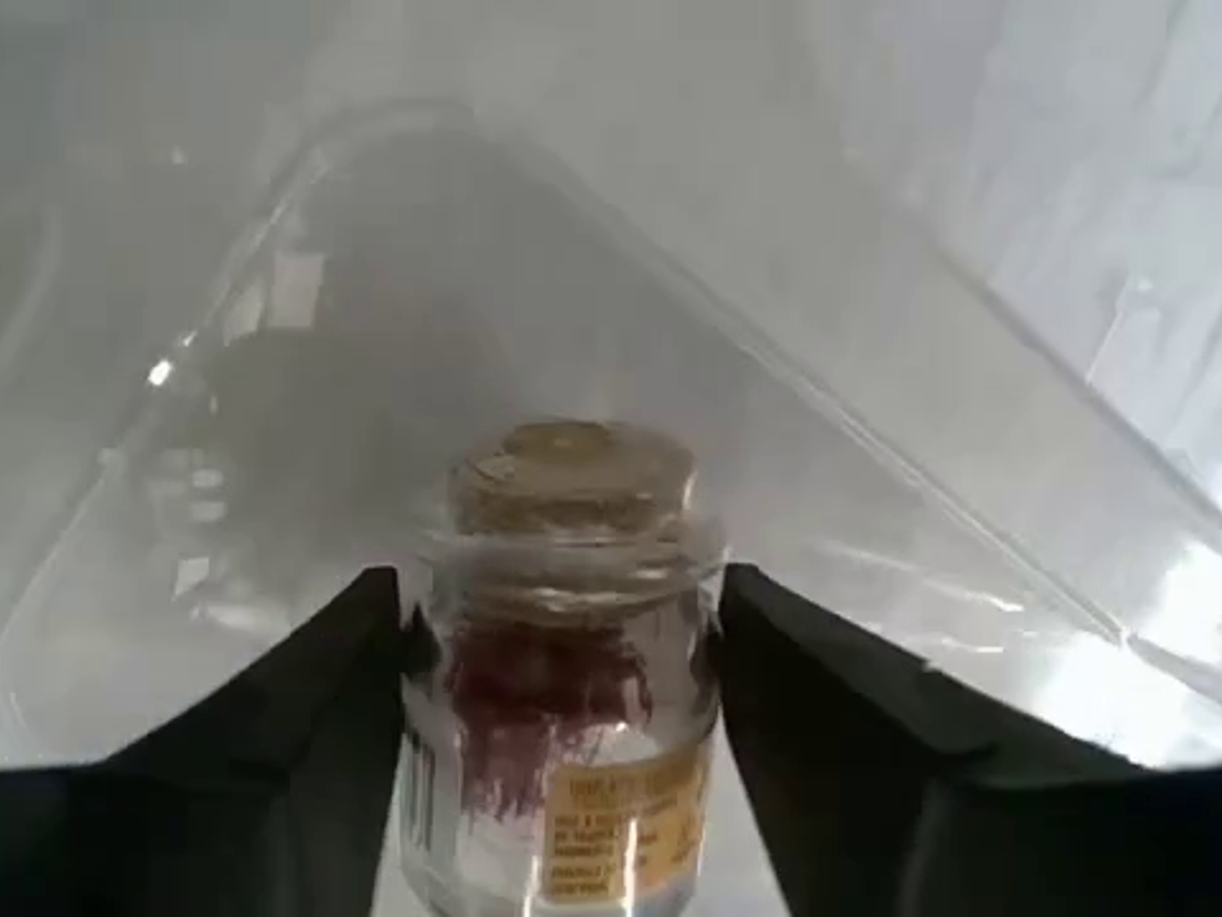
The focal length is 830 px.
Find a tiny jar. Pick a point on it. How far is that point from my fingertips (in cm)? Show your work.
Where the fingertips would meet: pixel (570, 601), depth ≈ 10.9 cm
Tiny jar: pixel (561, 683), depth ≈ 8.7 cm
Ahead = object depth - fingertip depth = 8.7 - 10.9 = -2.2 cm
Right of the fingertips ≈ -0.3 cm
Down from the fingertips ≈ 0.5 cm
Straight-line distance = √(ahead² + right² + down²) = √((-2.2)² + (-0.3)² + 0.5²) = 2.3 cm
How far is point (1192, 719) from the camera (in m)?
0.15
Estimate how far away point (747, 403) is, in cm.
12.5
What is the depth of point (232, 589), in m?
0.12
